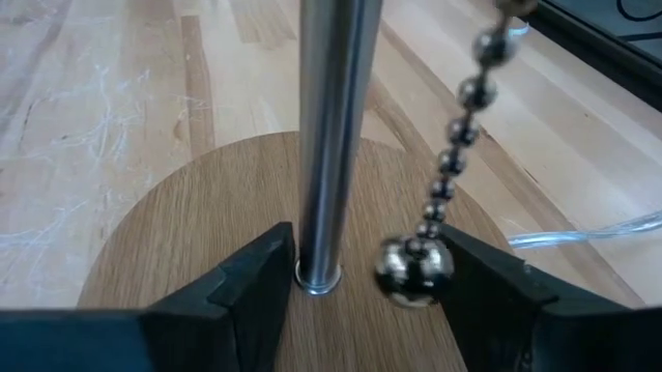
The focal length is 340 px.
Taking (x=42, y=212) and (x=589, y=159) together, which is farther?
(x=589, y=159)

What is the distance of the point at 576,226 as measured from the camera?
0.164 metres

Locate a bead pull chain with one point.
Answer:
(454, 155)

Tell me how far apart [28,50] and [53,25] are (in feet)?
0.144

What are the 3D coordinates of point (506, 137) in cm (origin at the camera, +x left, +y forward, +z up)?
(-11.1, 20.8, 3.1)

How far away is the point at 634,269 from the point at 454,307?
123 millimetres

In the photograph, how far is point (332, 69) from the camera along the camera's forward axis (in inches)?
2.44

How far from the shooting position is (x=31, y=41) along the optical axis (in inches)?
10.13

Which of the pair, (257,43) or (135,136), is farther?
(257,43)

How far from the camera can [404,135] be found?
205mm

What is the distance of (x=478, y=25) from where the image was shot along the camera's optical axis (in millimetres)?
325

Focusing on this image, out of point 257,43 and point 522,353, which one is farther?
point 257,43

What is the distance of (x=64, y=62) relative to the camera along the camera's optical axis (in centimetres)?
24.0

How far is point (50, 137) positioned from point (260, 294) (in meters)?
0.192

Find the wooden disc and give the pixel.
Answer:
(206, 224)

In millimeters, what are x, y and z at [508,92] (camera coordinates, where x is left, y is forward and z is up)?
(-132, 244, 69)

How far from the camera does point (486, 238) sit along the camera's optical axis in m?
0.150

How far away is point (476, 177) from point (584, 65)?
0.641ft

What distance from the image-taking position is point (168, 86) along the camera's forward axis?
22.6 centimetres
